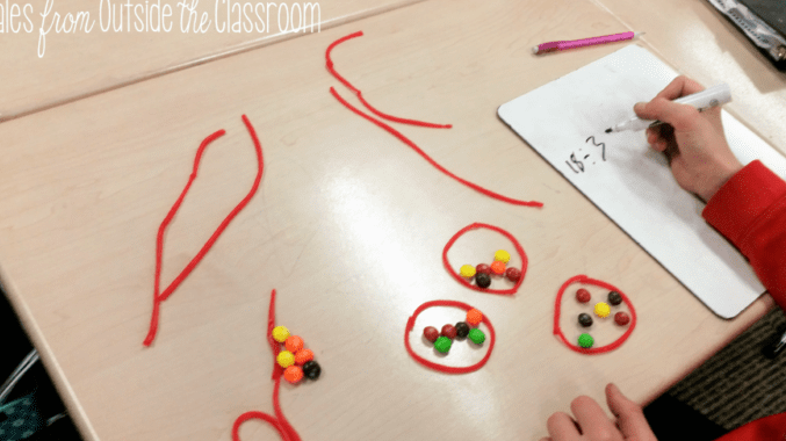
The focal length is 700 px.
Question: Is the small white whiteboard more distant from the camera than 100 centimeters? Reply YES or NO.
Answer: NO.

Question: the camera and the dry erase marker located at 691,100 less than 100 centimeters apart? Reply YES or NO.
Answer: YES.

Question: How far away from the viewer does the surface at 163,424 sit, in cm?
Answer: About 48.0 centimeters.

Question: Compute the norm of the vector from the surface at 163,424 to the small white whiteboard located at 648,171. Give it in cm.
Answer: About 46.7 centimeters.

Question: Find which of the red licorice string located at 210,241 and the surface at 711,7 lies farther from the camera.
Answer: The surface at 711,7.

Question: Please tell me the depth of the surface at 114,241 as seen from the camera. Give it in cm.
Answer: About 55.1 centimeters.

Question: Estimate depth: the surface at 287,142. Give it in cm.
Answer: About 62.7 centimeters.

